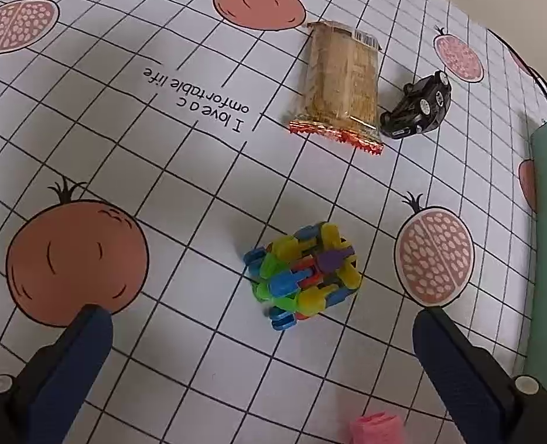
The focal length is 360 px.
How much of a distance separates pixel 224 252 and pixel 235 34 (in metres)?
0.148

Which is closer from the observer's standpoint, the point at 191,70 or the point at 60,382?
the point at 60,382

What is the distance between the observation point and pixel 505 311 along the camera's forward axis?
0.211 metres

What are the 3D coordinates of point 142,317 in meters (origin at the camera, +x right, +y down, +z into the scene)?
(-0.058, 0.043, 0.149)

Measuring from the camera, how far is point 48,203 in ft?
0.494

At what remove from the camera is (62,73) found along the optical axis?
6.80 inches

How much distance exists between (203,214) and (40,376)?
0.116 m

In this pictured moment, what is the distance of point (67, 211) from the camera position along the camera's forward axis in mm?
153

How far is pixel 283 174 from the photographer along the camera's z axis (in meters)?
0.192

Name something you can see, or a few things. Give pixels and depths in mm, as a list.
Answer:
- colourful block toy (301, 275): 142 mm

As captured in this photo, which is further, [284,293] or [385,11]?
[385,11]

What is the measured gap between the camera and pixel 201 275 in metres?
0.163

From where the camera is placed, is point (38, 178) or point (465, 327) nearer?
point (38, 178)

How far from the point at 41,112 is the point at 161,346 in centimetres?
14.0

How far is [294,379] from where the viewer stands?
0.160 meters

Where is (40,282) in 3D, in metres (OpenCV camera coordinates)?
(-0.107, 0.029, 0.139)

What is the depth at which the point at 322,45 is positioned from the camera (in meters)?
0.208

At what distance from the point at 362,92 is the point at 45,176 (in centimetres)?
18.1
